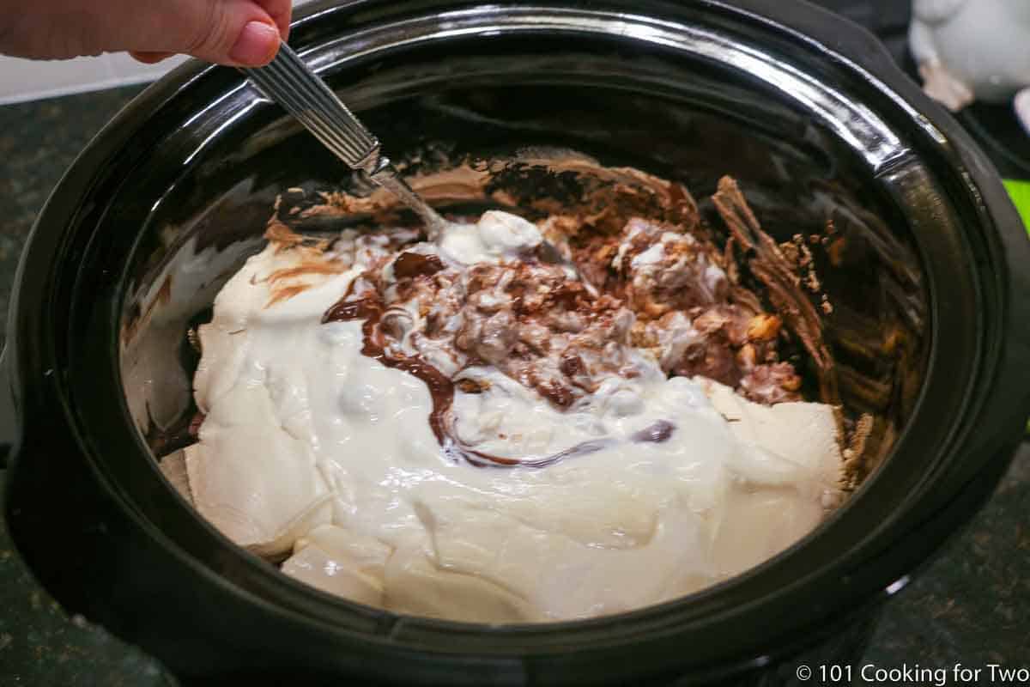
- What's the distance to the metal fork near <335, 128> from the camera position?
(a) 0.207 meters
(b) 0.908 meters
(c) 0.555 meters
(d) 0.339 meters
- c
